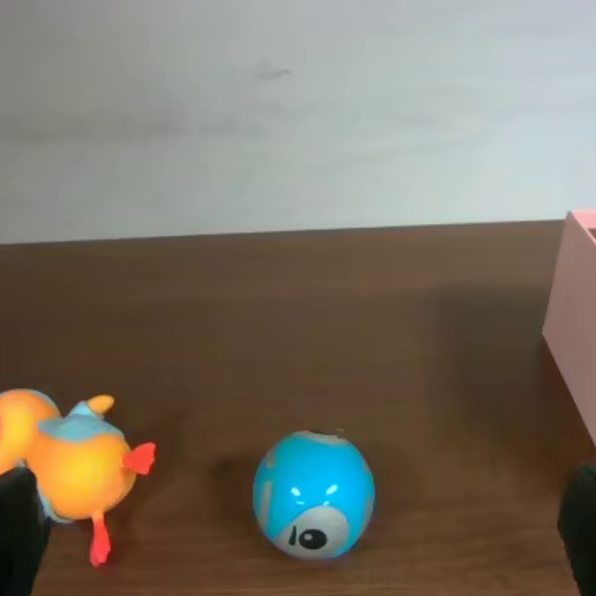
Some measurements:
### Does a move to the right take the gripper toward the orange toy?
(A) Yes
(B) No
B

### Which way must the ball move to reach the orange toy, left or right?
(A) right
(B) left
B

